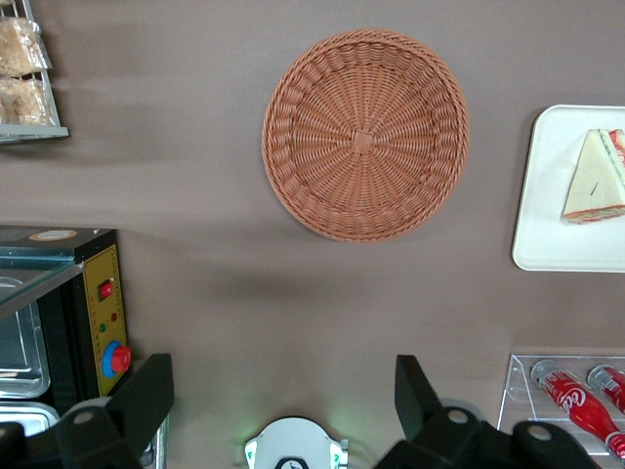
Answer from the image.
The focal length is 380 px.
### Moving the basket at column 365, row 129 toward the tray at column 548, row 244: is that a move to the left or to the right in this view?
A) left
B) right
B

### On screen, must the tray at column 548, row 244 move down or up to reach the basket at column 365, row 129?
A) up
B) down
A

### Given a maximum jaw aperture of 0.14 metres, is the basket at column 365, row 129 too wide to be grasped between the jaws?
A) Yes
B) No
A

